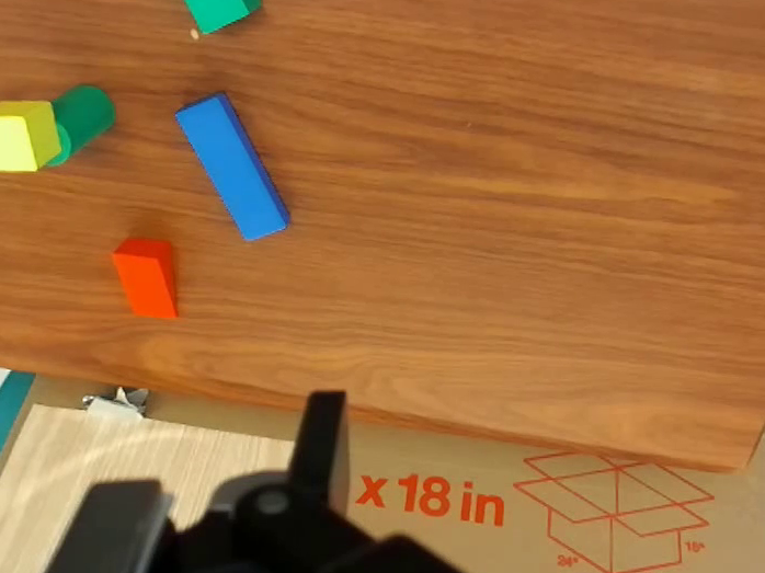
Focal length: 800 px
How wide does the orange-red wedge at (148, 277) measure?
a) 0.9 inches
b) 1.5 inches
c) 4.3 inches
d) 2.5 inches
b) 1.5 inches

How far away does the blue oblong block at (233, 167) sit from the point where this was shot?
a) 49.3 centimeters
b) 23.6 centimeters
a) 49.3 centimeters

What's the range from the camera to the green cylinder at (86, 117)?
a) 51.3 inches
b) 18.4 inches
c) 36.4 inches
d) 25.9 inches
b) 18.4 inches

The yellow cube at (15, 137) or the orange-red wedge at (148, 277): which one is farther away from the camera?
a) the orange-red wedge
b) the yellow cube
a) the orange-red wedge

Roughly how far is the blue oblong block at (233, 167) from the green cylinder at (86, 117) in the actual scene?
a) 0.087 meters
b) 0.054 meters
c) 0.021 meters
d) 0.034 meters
a) 0.087 meters

